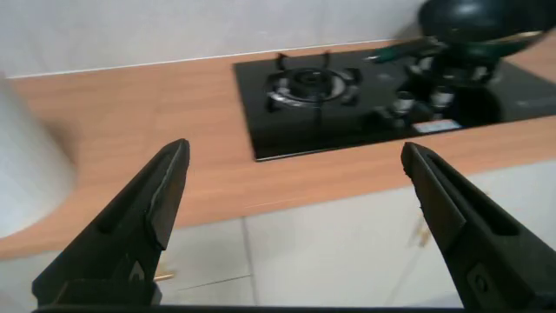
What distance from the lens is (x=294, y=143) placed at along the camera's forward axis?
47.5cm

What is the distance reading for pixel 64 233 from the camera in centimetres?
35.6

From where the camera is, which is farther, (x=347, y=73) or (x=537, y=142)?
(x=347, y=73)

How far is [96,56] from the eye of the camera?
72.3cm

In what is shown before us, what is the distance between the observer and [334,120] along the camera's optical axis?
1.714 feet

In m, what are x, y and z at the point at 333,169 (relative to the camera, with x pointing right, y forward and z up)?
(0.086, 0.436, -0.022)

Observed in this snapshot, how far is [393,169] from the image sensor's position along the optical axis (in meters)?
0.436

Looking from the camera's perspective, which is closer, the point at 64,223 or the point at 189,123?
the point at 64,223

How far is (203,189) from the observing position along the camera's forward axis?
40.7 centimetres

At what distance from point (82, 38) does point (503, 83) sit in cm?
96.2

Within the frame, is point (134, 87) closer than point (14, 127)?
No

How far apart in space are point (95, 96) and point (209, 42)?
1.037 feet

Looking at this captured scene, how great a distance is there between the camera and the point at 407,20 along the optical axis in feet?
2.799

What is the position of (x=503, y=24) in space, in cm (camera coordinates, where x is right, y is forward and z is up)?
(46.7, 57.9, 27.0)

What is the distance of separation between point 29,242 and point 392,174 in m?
0.495

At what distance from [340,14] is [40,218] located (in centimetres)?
81.1

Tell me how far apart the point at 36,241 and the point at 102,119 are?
264mm

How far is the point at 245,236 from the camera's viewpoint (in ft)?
1.527

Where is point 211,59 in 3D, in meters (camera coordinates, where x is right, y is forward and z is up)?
(-0.171, 0.742, 0.252)

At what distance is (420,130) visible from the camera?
1.595 ft

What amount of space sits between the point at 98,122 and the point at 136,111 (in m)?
0.070
